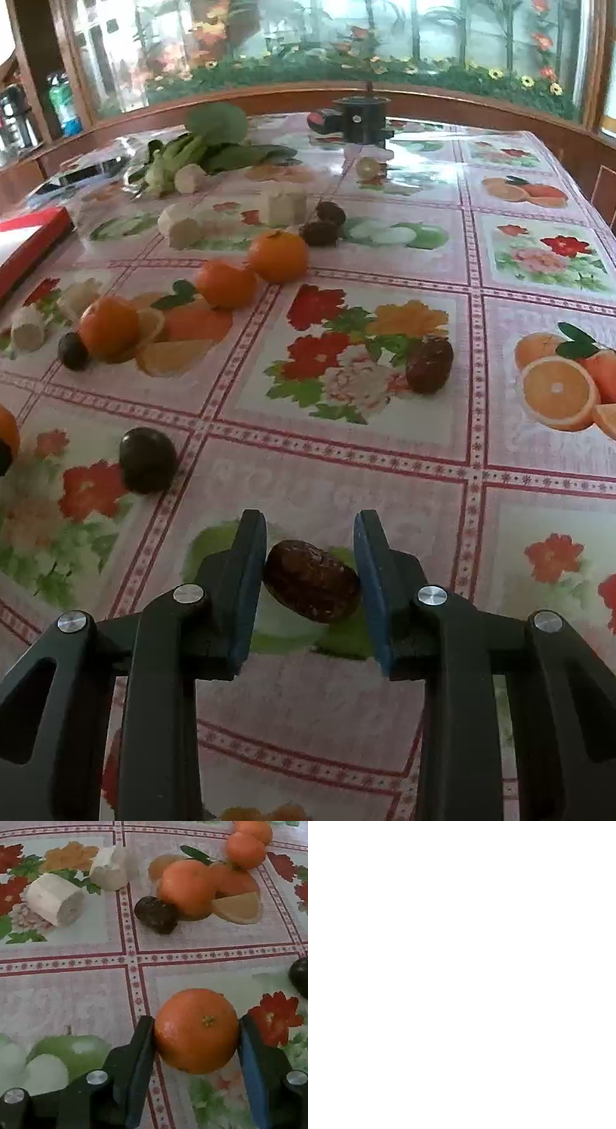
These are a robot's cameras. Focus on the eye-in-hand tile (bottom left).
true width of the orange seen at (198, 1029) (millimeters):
34
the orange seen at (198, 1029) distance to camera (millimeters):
102
